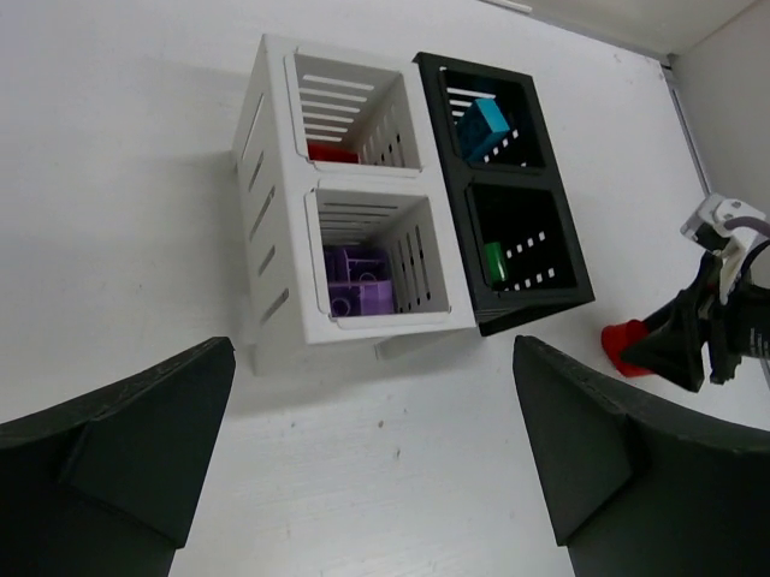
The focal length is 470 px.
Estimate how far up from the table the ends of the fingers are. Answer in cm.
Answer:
About 21.9 cm
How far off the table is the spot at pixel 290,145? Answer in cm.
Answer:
About 13.0 cm
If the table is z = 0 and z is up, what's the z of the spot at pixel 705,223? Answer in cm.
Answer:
About 16.1 cm
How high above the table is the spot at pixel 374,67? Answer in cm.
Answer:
About 13.0 cm
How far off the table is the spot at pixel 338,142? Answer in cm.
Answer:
About 4.4 cm
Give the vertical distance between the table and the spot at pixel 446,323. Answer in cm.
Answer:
About 12.9 cm
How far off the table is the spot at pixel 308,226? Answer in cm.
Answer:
About 13.0 cm
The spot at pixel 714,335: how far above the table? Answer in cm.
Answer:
About 12.4 cm
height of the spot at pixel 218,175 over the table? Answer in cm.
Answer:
About 0.0 cm
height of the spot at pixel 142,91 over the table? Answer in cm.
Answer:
About 0.0 cm
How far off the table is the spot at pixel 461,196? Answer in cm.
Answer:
About 12.9 cm
